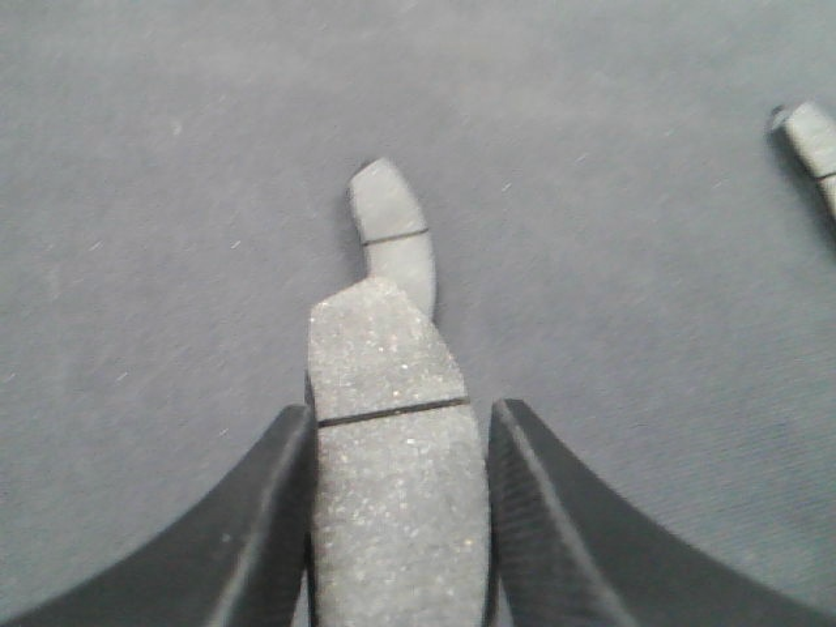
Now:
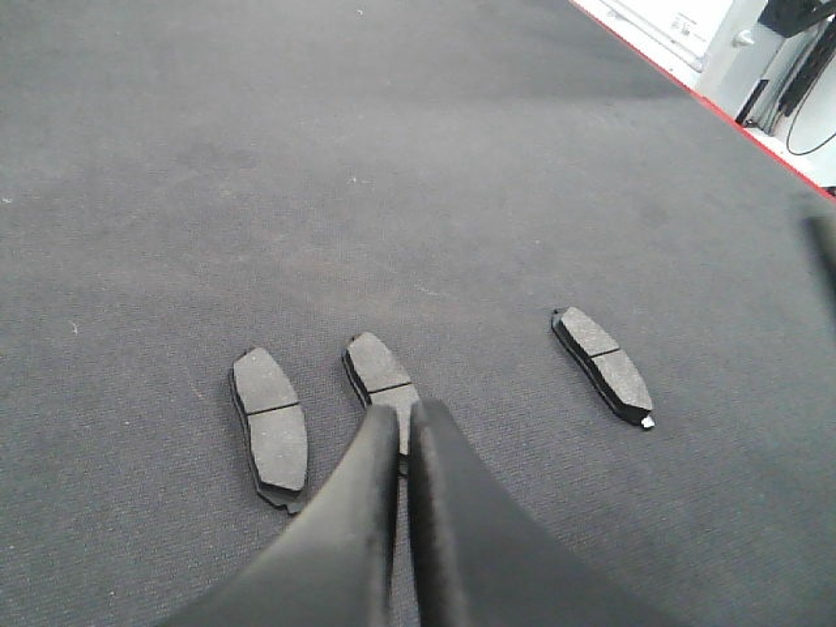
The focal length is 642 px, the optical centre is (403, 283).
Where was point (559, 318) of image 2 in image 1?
[785, 117]
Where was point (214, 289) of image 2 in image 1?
[331, 77]
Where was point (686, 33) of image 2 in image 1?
out of view
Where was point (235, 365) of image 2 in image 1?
[353, 180]
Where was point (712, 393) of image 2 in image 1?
out of view
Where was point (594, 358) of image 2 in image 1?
[825, 180]
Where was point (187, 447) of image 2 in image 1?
[301, 275]
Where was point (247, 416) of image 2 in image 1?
[366, 244]
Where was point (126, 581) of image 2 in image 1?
[239, 419]
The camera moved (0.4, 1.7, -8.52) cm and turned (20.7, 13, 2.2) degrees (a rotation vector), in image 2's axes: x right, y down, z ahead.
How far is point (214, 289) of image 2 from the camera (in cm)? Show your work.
In image 1: (331, 77)
Lens distortion: small
Corrected for the turn = (331, 77) rotated by (-20.7, -13, -2.2) degrees = (179, 318)
Disparity in x = 179 - 214 = -35 px
Pixels from centre = 179 - 403 = -224 px
Depth = (focal length * move right - pixels from centre * move ahead) / disparity = (642 * 0.4 - (-224) * (-8.52)) / (-35) = (256.8 - 1908.48) / (-35) = -1651.68 / (-35) = 47.2 cm
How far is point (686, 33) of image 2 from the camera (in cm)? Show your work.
In image 1: out of view, so can't triangulate
Depth by eye ~ 102.3 cm
